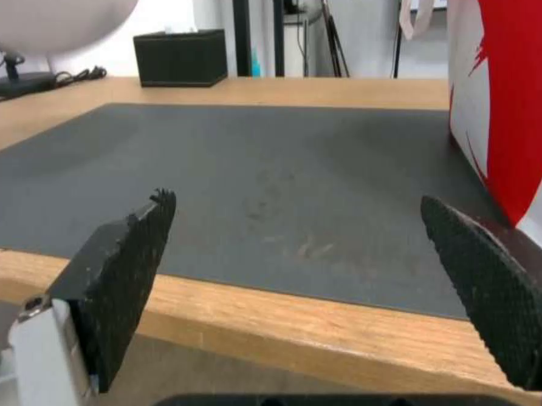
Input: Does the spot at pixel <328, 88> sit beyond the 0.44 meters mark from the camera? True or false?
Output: True
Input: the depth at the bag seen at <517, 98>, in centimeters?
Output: Roughly 20.6 centimeters
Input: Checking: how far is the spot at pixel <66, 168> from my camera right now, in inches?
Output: Roughly 16.1 inches
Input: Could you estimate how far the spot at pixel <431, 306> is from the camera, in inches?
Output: Roughly 8.1 inches
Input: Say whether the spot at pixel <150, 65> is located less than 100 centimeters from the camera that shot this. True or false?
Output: True
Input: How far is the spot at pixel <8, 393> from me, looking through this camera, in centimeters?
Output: Roughly 6.3 centimeters
